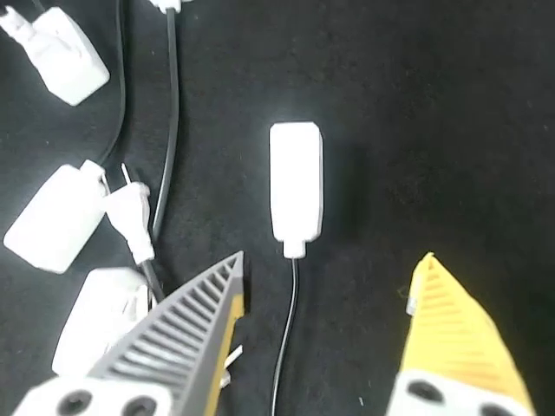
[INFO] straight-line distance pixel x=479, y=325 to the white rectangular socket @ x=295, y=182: 9.1 cm.
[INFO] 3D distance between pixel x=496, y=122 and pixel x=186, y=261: 16.1 cm.
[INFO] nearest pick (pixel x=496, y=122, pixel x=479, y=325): Pixel x=479, y=325.
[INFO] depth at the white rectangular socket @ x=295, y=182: 16.7 cm.
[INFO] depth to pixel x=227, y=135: 20.9 cm.
